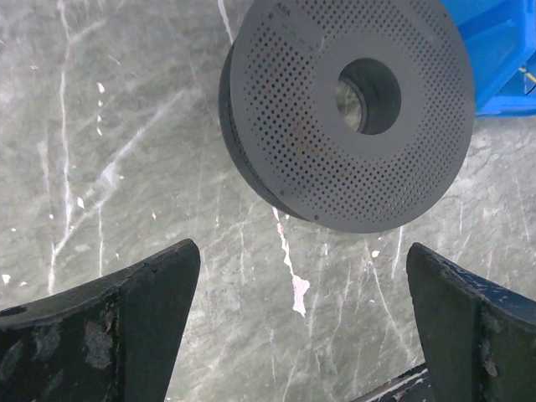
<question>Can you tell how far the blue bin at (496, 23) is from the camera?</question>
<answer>about 0.276 meters</answer>
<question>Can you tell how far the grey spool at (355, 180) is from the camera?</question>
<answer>about 0.261 meters</answer>
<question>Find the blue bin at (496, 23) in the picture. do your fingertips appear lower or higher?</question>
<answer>lower</answer>
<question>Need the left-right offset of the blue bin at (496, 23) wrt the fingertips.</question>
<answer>0.143 meters to the right</answer>
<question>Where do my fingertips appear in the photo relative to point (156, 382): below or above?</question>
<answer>above</answer>
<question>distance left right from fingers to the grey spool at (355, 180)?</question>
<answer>0.033 meters to the right</answer>
